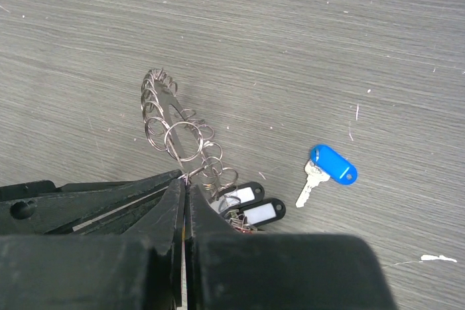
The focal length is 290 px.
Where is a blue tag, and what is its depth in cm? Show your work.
Pixel: (328, 160)
Opposite edges: (312, 148), (354, 181)
Apparent size = √((354 - 312)² + (181 - 148)²) = 53 px
True size ≈ 5.0 cm
Distance = focal length · true size / apparent size = 290 · 5.0 / 53 = 27.4 cm
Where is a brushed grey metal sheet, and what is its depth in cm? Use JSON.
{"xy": [33, 60], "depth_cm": 36.7}
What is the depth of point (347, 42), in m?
0.298
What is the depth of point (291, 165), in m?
0.288
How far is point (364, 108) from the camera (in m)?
0.284
